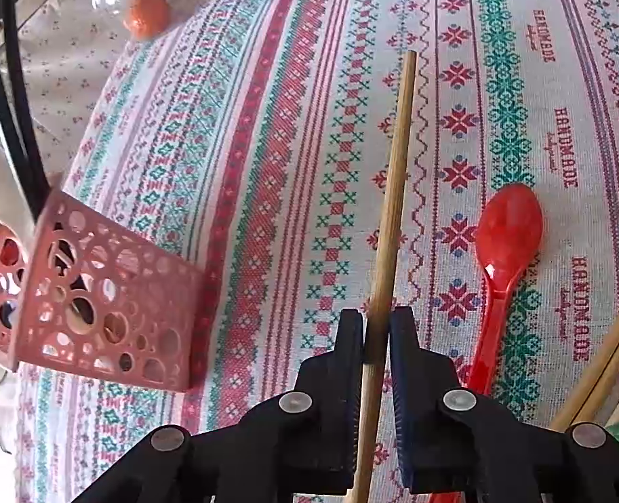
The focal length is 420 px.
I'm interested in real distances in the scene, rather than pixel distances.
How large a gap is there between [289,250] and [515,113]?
0.404 feet

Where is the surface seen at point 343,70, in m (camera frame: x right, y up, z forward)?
(0.017, 0.101, 0.218)

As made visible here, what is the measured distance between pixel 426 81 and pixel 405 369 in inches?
6.10

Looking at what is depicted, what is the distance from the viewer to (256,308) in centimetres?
19.5

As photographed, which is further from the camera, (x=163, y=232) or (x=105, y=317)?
(x=163, y=232)

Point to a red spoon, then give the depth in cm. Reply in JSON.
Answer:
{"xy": [505, 233], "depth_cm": 14.6}

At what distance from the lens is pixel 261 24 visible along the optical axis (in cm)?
27.1

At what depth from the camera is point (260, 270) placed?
201mm

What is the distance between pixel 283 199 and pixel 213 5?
0.758 ft

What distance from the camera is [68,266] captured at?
14.4 cm

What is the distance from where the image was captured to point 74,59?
19.30 inches

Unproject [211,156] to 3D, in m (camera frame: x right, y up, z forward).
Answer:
(-0.061, 0.056, 0.244)

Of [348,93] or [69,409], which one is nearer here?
[348,93]

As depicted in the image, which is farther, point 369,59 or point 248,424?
point 369,59

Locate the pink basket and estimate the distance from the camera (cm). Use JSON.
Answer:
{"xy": [98, 308], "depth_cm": 15.7}

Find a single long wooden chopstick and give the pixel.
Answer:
(396,179)

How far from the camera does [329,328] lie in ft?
0.575

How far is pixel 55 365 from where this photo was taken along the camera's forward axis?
0.135m

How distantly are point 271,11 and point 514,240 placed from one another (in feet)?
0.791

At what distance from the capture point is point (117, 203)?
0.275 m
